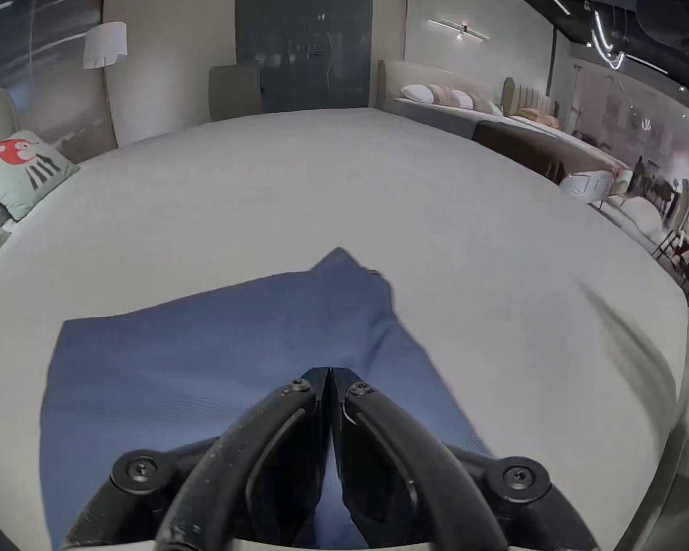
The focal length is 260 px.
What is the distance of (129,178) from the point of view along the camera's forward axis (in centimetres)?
41.8

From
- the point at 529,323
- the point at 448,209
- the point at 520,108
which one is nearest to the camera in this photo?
the point at 529,323

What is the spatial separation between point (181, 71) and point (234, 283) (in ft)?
8.919

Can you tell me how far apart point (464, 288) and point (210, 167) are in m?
0.472

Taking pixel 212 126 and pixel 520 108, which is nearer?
pixel 212 126

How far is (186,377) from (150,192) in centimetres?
37.9

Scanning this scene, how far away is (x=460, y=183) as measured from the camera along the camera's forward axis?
0.387m

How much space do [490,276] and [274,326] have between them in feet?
0.637

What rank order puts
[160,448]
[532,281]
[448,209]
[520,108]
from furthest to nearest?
[520,108], [448,209], [532,281], [160,448]

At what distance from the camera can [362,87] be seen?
240.0 cm

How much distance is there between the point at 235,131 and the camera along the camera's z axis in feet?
2.284

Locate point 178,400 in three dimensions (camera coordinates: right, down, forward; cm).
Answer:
(-9.8, 7.6, 12.1)

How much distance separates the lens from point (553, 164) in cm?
107.2

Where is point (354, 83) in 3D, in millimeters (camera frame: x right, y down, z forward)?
(128, -2128, 2344)

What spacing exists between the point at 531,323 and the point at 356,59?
10.177 feet

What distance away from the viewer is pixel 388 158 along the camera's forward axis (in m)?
0.458

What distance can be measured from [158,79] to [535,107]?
563.5 centimetres

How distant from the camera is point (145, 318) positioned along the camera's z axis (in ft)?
0.524

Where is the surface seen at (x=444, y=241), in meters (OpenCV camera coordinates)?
(0.105, -0.035, 0.256)

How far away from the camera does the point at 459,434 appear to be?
11.6cm

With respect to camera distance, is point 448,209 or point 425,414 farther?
point 448,209

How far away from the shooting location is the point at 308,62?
6.638ft

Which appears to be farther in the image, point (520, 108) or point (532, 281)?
point (520, 108)
